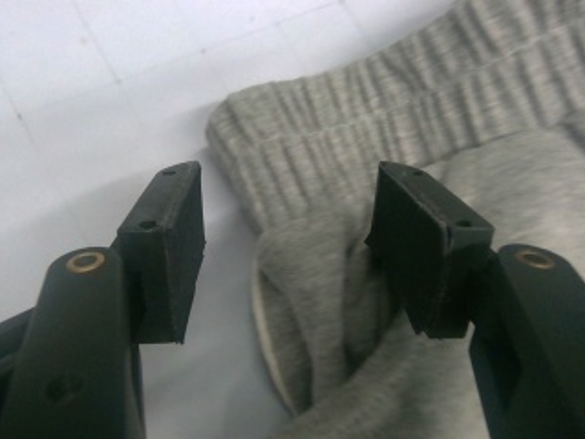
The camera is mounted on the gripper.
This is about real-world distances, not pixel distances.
<question>What distance separates point (176,156) from point (214,156)?</question>
<answer>Around 0.012 meters.</answer>
<question>Looking at this photo, what's the depth of point (554,216)?</question>
<answer>Around 0.119 meters.</answer>
<question>Can you tell if point (450,171) is closer to the camera than point (342,328)? True or false?</question>
<answer>False.</answer>
